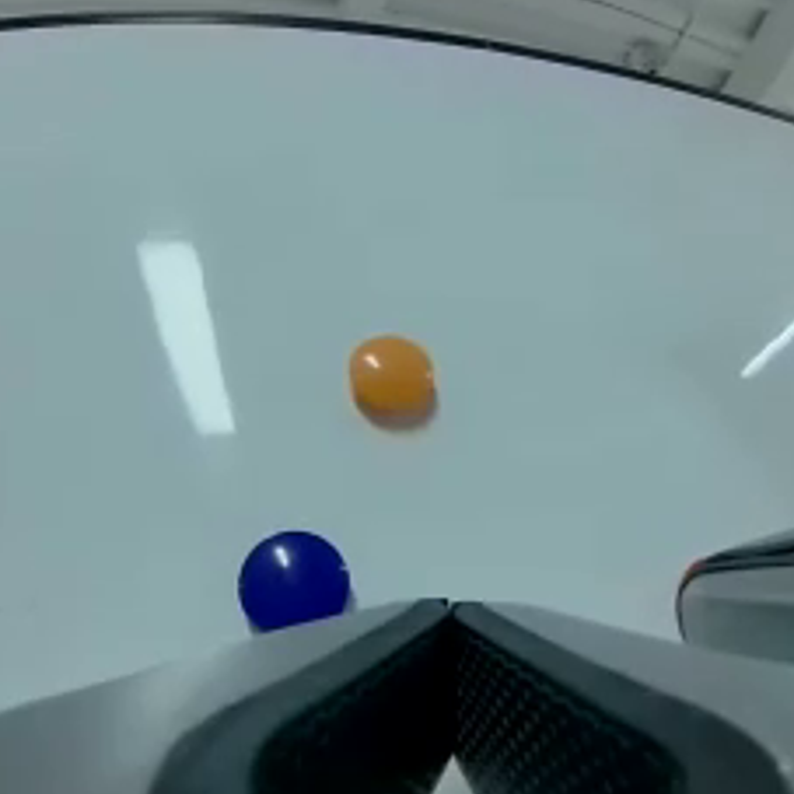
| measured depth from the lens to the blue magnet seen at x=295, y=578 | 124 mm. |
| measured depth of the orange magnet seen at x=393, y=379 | 170 mm. |
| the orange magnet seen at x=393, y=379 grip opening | 29 mm. |
